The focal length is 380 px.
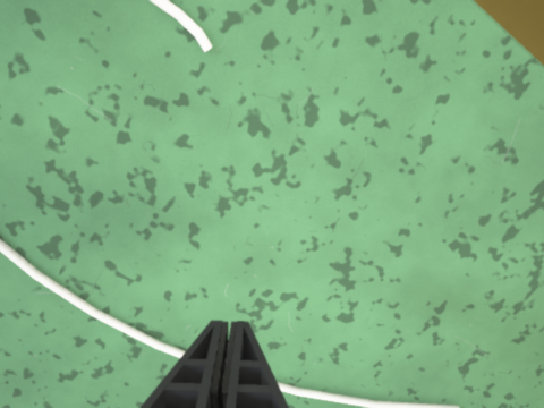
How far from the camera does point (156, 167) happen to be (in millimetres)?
197

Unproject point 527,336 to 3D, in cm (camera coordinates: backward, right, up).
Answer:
(-25.4, 16.8, -8.7)

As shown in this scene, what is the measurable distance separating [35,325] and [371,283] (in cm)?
20.4

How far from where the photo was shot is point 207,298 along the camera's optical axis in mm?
226

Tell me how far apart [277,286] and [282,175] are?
0.226 feet

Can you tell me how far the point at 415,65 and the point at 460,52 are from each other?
0.075 ft

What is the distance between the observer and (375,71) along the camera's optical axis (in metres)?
0.190

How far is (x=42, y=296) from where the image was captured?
0.712ft

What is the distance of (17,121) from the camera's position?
18.4 cm

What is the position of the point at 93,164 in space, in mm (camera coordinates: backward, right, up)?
(-194, -93, 20)

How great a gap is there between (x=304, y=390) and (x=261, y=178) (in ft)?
0.486

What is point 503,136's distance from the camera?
0.207 meters

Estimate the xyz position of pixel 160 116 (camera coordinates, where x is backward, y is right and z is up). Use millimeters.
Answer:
(-189, -56, 44)

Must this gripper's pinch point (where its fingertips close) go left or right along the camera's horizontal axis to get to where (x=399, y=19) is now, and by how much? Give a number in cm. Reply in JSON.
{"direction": "right", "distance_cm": 7.5}

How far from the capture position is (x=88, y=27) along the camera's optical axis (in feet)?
0.568

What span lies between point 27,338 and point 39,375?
29mm

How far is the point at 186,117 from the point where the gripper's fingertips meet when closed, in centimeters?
11.4

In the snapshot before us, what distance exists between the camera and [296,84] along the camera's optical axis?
0.189 meters

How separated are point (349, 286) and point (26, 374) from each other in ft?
0.691

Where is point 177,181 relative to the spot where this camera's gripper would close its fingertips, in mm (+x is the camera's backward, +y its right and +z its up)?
(-75, -37, 57)

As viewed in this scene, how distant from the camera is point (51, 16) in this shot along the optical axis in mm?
170
